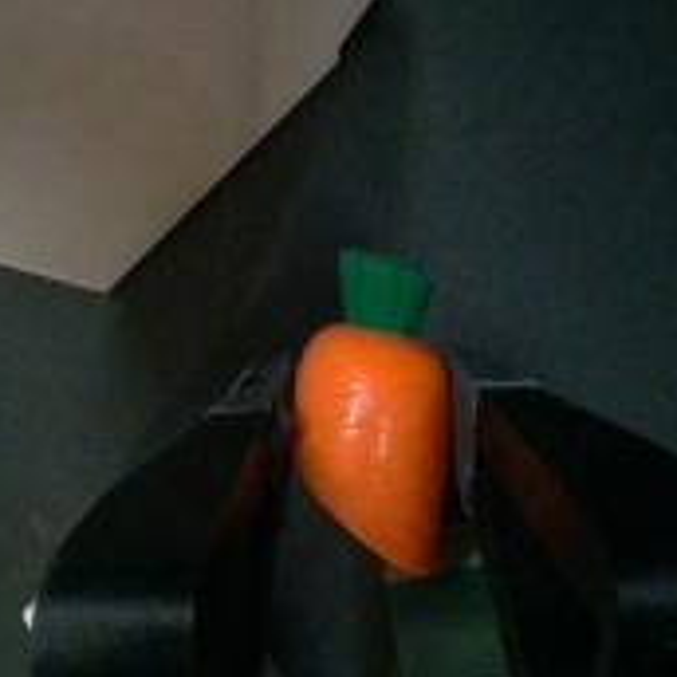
Question: Need the farther of the surface at 391,411 and the surface at 112,356 from the camera.
Answer: surface at 112,356

Question: Of the two, the surface at 612,545 and the surface at 368,116, which one is farther back?
Answer: surface at 368,116

Question: From the surface at 226,297, how far is the surface at 112,356? Answer in centimetres. No need to be exact.
Answer: 4

Question: Does the surface at 226,297 lie beyond 30 centimeters of the camera? True or false?
Answer: False.

Question: If I'm looking through this camera, how far away is the surface at 667,135? Answer in centimetres. No need to be exact.
Answer: 18

Question: Does the surface at 68,470 fall at a range of less than 40 centimeters from the camera? True or false?
Answer: True.

Question: Tell me the distance between the surface at 612,545 and the surface at 68,470. Answer in centimetres. No need to be exact.
Answer: 17

